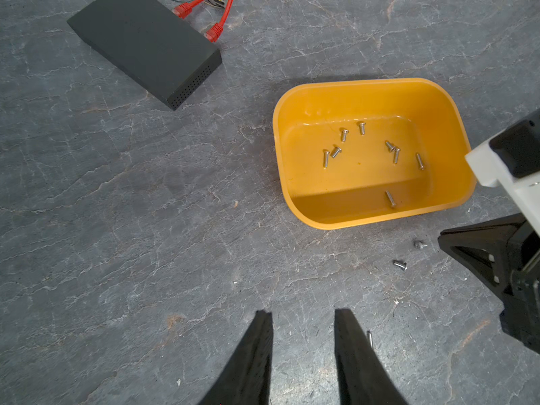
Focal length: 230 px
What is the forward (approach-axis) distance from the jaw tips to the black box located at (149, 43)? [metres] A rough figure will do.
About 0.28m, forward only.
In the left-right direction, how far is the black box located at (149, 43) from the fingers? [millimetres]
194mm left or so.
